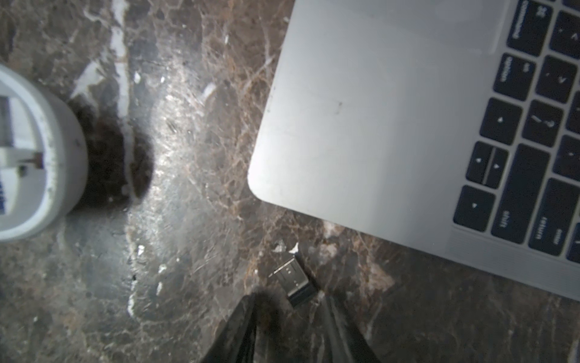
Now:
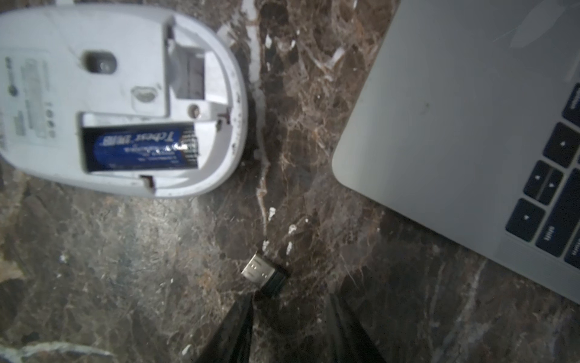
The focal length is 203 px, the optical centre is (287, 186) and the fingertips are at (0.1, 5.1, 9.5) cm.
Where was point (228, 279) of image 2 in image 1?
[95, 319]
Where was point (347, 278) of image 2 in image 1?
[223, 323]
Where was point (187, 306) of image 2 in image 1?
[50, 347]
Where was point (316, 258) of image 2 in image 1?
[188, 301]
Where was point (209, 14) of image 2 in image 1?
[77, 52]
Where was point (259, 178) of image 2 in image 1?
[127, 214]
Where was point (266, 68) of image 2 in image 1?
[135, 103]
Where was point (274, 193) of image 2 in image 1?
[142, 230]
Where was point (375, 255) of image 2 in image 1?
[253, 299]
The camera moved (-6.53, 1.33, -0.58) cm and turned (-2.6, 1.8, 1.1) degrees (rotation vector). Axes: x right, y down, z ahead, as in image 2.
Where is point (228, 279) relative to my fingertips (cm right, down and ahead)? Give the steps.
Match in image 1: (95, 319)
Lens distortion: small
Corrected for the turn = (95, 319) rotated by (2.6, -1.8, -1.1) degrees = (91, 314)
Shift in x = 91 - 228 = -137 px
Pixels from centre = 91 - 287 = -196 px
Depth = (focal length · move right - pixels from centre · move ahead) / shift = (203 · (-6.53) - (-196) · (-0.58)) / (-137) = (-1325.59 - 113.68) / (-137) = -1439.27 / (-137) = 10.5 cm
Right of the camera ≈ -3.0 cm
Down from the camera ≈ 4.5 cm
Offset = (right, down, depth) - fingertips = (-3.0, 4.5, 10.5) - (0.1, 5.1, 9.5) = (-3.1, -0.6, 1.0) cm
Is that point where the fingertips would close? maybe
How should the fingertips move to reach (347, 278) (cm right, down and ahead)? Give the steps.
Match in image 1: (223, 323)
Lens distortion: small
Corrected for the turn = (223, 323) rotated by (2.6, -1.8, -1.1) degrees = (220, 312)
Shift in x = 220 - 347 = -127 px
Pixels from centre = 220 - 287 = -67 px
Depth = (focal length · move right - pixels from centre · move ahead) / shift = (203 · (-6.53) - (-67) · (-0.58)) / (-127) = (-1325.59 - 38.86) / (-127) = -1364.45 / (-127) = 10.7 cm
Right of the camera ≈ 3.2 cm
Down from the camera ≈ 4.5 cm
Offset = (right, down, depth) - fingertips = (3.2, 4.5, 10.7) - (0.1, 5.1, 9.5) = (3.1, -0.6, 1.2) cm
Is that point where the fingertips would close? maybe
